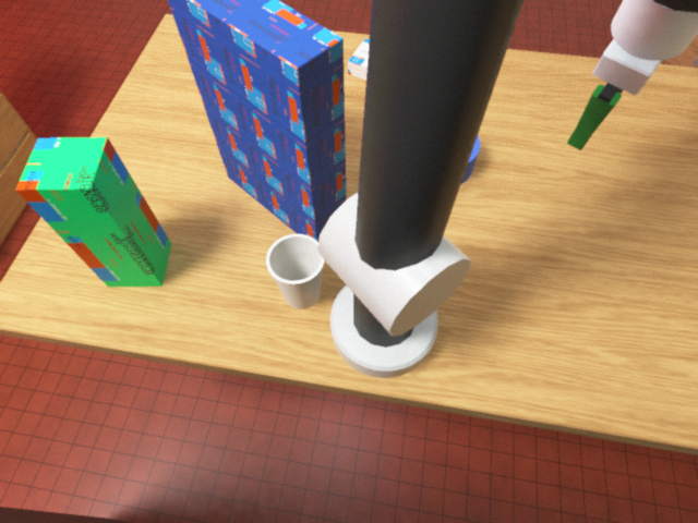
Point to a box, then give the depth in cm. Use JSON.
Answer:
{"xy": [96, 209], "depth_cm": 49.8}

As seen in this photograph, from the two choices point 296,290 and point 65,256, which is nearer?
point 296,290

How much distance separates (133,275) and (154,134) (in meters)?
0.29

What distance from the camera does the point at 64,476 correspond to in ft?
3.58

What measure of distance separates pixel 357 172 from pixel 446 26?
1.723ft

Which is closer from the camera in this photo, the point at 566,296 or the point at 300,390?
the point at 566,296

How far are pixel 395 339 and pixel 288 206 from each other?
23.0 centimetres

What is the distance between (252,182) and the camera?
0.68 meters

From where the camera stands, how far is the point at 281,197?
2.094ft

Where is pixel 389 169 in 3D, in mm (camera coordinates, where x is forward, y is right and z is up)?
(313, 27, 60)

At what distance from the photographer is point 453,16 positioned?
0.22 metres

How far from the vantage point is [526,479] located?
42.55 inches

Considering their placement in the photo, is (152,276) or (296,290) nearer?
(296,290)

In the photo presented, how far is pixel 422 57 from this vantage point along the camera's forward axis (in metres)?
0.24

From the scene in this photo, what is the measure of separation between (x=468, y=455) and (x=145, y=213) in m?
0.89

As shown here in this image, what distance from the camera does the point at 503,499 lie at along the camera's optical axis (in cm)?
106.1

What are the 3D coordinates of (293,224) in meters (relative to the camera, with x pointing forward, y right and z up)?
(0.674, -0.077, 0.051)

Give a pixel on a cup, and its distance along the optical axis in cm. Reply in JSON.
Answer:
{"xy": [297, 266], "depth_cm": 62.5}

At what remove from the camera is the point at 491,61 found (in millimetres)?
250
